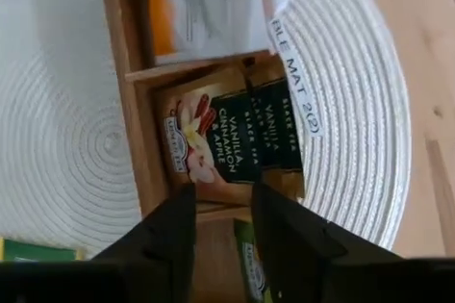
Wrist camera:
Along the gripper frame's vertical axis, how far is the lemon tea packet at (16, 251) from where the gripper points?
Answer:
down 9.4 cm
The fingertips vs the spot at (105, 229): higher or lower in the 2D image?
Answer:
higher
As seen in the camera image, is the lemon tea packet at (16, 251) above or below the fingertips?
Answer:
below
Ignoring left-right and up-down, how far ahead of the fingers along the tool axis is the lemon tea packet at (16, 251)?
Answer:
8.1 cm
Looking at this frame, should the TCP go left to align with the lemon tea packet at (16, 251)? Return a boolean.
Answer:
true
